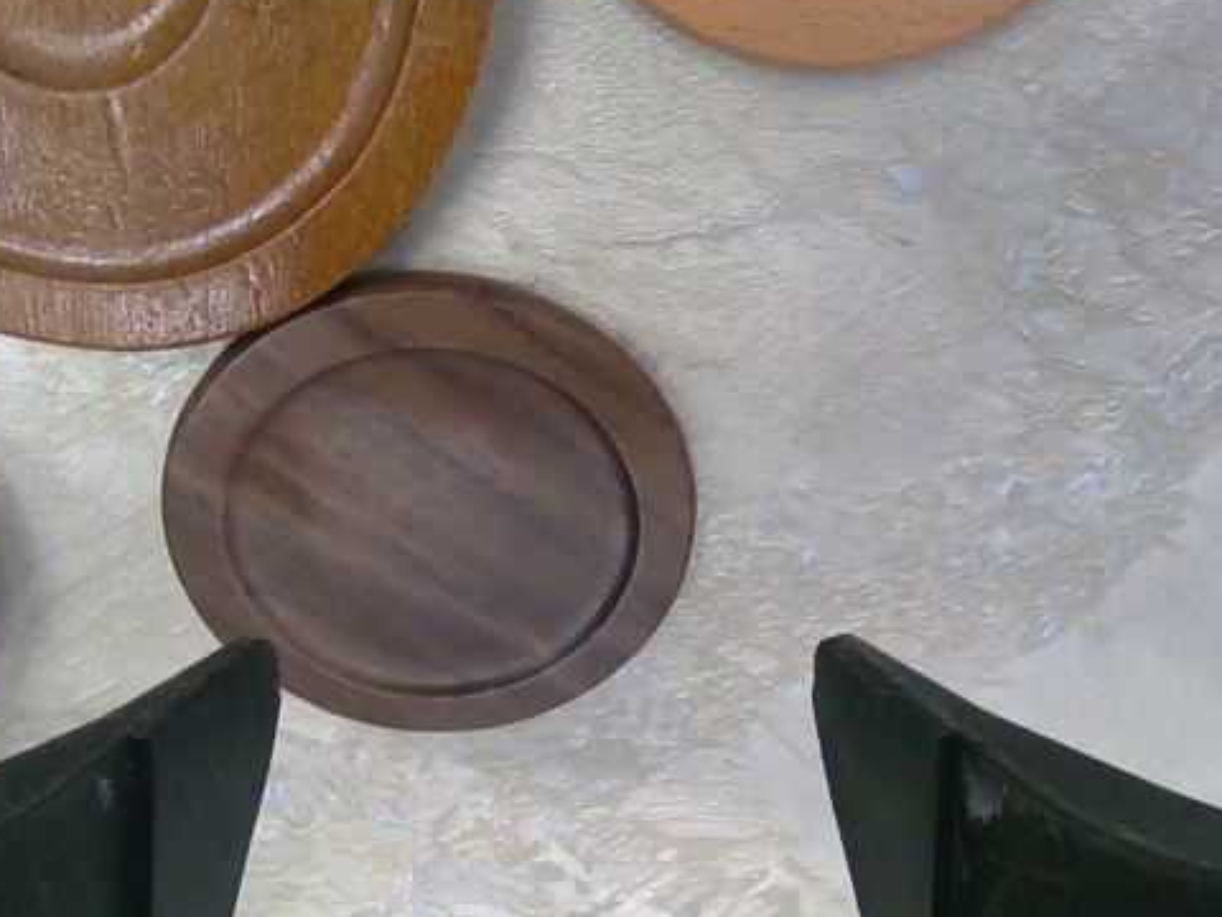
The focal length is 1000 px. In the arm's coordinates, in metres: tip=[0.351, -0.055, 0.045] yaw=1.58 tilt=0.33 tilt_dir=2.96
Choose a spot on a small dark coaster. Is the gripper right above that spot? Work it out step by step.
Small dark coaster: at (428, 497)
Where the gripper would land: (533, 548)
Offset right in the picture ≈ -0.018 m
Offset up in the picture ≈ 0.011 m
Picture right, in the arm's axes = (cos(yaw), sin(yaw)) = (cos(1.58), sin(1.58)) = (-0.009, 1.000)
Picture up, in the arm's axes = (-sin(yaw), cos(yaw)) = (-1.000, -0.009)
Move = offset right × picture right + offset up × picture up = -0.018 × (-0.009, 1.000) + 0.011 × (-1.000, -0.009) = (-0.011, -0.018) m
Target = tip + move = (0.351, -0.055) + (-0.011, -0.018) = (0.340, -0.073) m
Distance to move = √((-0.011)² + (-0.018)²) = 0.021 m
Lined up (within 0.02 m)? 0.021 ≥ 0.02, so no
